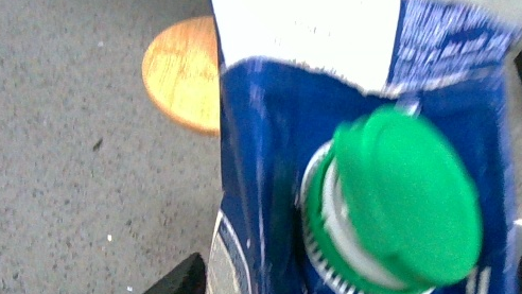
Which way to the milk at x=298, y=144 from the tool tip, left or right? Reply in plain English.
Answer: The answer is left.
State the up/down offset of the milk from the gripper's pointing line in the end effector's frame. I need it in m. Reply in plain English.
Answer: You need 0.038 m up.
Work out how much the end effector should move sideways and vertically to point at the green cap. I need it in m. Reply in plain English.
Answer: Slide 0.002 m to the right and 0.036 m up.
